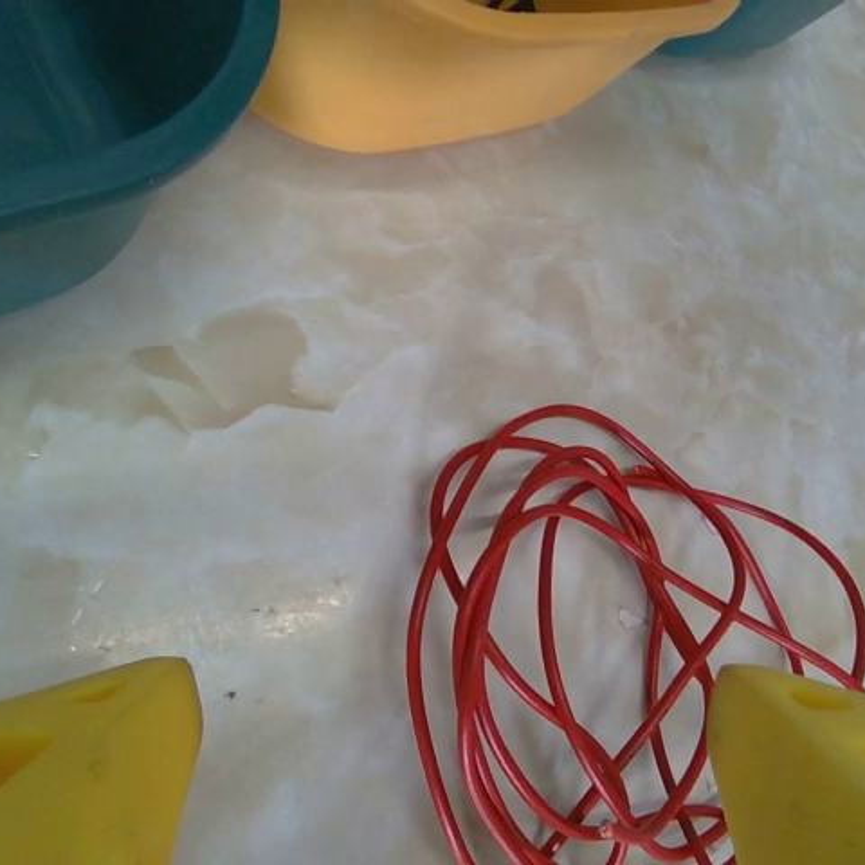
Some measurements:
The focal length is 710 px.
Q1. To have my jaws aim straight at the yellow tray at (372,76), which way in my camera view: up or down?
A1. up

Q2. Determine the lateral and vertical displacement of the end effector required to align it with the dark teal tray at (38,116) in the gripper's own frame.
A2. left by 8.8 centimetres, up by 6.8 centimetres

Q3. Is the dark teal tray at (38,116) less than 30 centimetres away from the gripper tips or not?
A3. yes

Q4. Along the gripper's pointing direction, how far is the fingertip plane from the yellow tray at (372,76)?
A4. 9.7 centimetres

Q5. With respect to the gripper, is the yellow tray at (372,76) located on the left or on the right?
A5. left

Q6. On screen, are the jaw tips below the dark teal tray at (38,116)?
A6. yes

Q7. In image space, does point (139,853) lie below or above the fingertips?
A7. below

